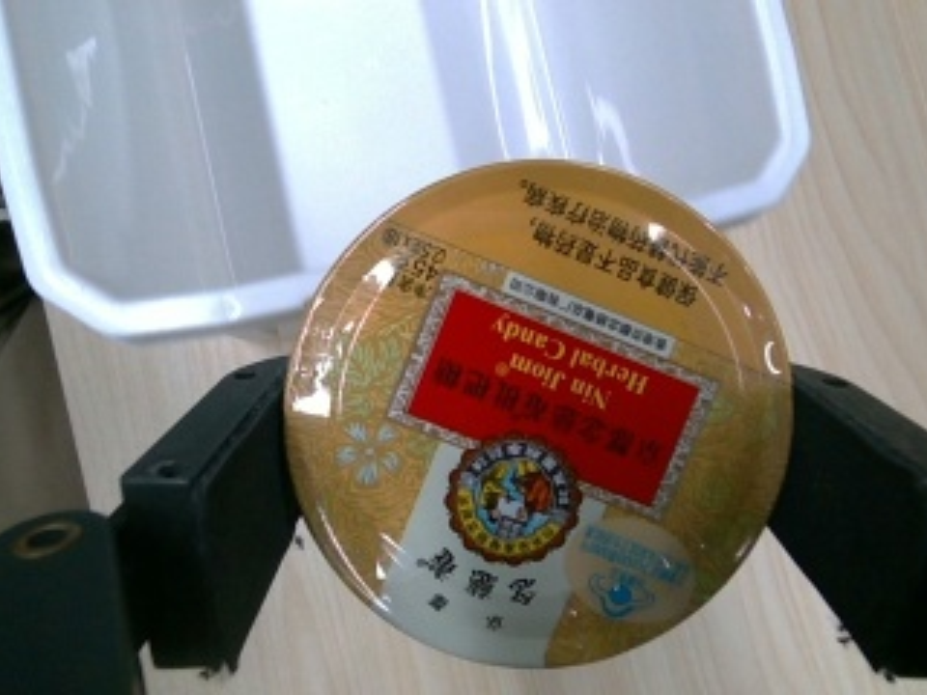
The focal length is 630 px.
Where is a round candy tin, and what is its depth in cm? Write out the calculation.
Location: (540, 377)
Endpoints: (288, 414), (789, 414)
Span in pixels = 789 - 288 = 501 px
Real span ≈ 6.7 cm
Depth = focal length * real span / span in pixels = 630 * 6.7 / 501 = 8.4 cm
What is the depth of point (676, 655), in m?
0.27
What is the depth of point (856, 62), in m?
0.30
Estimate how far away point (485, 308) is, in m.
0.08
